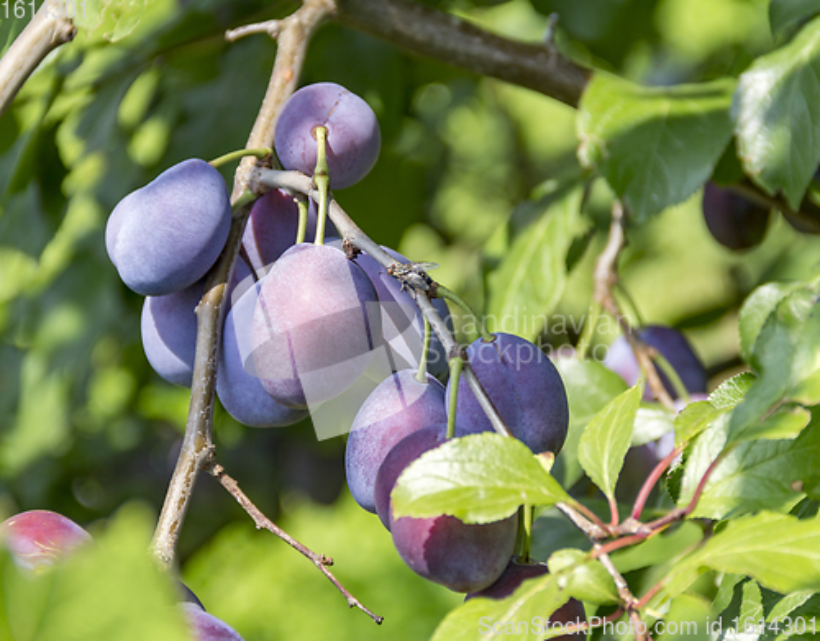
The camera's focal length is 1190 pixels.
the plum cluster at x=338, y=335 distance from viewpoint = 0.343 meters
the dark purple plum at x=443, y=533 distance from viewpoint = 0.308 meters
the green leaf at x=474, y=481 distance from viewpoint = 0.286 meters
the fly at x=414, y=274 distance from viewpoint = 0.320 meters
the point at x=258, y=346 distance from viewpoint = 0.348 meters
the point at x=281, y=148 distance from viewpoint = 0.404 meters
